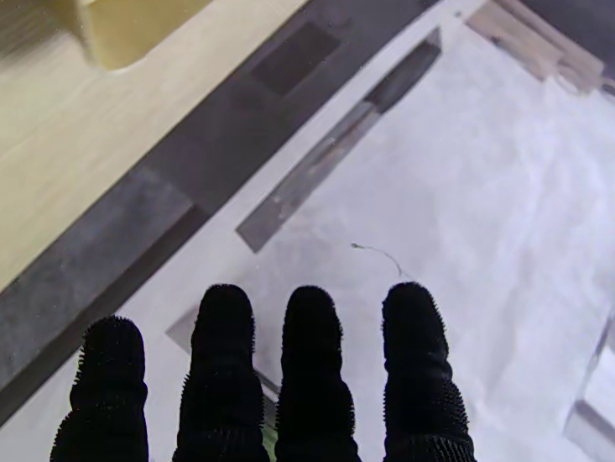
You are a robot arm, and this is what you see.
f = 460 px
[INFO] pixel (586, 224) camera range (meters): 0.55
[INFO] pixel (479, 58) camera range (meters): 0.62
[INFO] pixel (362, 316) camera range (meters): 0.47
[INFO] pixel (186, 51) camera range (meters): 0.40
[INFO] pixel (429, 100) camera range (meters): 0.57
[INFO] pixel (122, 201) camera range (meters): 0.46
